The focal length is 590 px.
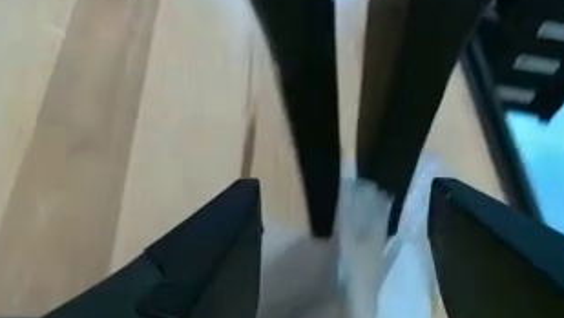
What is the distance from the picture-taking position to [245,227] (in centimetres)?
8.6

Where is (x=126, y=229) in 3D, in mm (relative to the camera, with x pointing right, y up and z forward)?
(-63, -28, 242)

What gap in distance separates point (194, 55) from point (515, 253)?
26.1 centimetres

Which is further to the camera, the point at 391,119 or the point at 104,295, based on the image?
the point at 391,119

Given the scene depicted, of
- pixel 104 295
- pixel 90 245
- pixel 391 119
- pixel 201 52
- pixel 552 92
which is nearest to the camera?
pixel 104 295

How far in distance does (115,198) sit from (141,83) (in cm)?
7.0

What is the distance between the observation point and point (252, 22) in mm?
343

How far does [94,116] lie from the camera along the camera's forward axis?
273 mm

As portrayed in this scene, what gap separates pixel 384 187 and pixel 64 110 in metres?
0.193

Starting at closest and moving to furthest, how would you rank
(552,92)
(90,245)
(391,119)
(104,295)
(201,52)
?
(104,295)
(391,119)
(90,245)
(201,52)
(552,92)

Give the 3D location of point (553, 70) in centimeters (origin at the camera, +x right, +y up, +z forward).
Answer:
(27.0, 8.8, 58.2)

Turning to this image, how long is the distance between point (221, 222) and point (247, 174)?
0.190m

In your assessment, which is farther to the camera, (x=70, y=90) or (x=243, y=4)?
(x=243, y=4)

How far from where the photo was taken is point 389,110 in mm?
116

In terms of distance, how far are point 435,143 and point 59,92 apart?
195mm

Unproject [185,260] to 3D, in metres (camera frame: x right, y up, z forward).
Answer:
(-0.012, -0.012, 0.072)

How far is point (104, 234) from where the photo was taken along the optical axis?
238 millimetres

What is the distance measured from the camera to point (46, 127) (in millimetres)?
262

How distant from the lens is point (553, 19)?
531 millimetres

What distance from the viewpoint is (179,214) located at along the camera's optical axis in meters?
0.252

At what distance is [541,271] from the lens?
0.069 metres

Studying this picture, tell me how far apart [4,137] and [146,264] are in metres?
0.210
